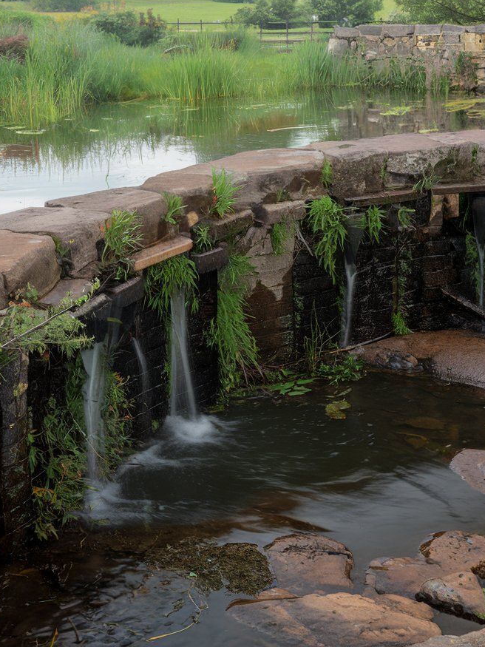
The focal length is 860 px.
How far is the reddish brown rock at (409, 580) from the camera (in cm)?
342.6
